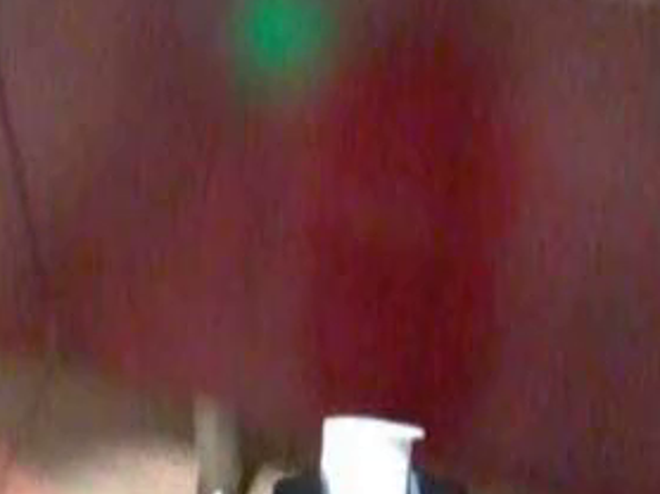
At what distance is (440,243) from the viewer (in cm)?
53.3

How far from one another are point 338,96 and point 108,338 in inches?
11.96

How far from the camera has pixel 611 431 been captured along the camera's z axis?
59.0cm

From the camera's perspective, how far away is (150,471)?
2.820ft

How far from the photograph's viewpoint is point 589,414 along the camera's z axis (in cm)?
58.6

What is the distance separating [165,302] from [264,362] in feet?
0.293

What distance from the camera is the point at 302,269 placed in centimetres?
57.7

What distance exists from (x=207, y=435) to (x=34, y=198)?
276 mm

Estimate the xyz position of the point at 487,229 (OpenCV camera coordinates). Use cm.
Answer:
(10.6, -0.9, 51.9)

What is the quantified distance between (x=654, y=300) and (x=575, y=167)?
0.336ft

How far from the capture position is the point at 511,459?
2.055 ft

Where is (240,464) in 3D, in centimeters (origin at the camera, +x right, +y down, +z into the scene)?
(-9.5, 17.3, 82.0)

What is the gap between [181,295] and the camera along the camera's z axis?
2.040 feet

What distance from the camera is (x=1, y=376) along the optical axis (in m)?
0.912

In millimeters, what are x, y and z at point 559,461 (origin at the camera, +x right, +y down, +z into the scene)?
(183, 129, 618)

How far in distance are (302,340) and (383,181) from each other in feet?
0.481

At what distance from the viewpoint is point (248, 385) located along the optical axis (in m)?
0.659
